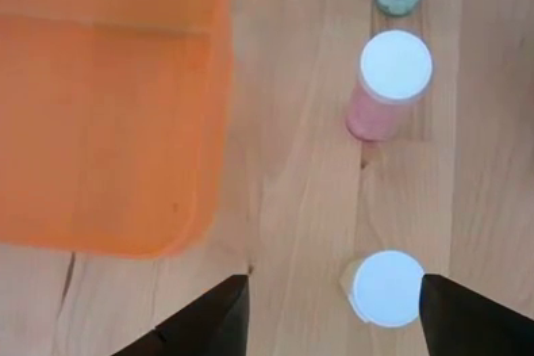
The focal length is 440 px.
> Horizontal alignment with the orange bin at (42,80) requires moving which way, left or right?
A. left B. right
A.
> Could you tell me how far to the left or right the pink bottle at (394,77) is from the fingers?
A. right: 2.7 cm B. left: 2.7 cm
A.
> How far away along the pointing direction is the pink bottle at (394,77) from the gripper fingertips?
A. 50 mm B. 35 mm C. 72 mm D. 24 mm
C.
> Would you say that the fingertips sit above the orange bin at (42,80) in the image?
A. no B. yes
A.
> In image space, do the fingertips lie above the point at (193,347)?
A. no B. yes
B.
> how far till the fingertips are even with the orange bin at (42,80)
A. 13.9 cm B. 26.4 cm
A.
